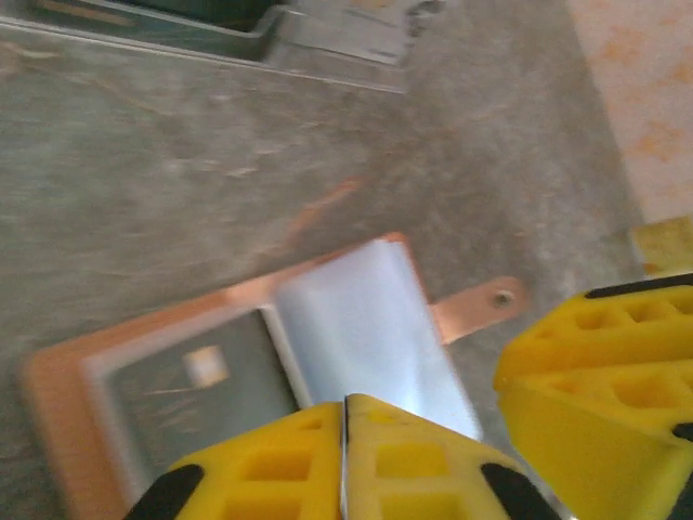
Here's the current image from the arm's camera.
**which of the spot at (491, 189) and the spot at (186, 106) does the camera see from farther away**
spot at (491, 189)

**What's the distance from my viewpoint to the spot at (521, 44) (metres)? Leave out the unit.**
0.417

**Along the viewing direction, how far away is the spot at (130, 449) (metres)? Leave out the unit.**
0.115

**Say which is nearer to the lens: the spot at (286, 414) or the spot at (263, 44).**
spot at (286, 414)

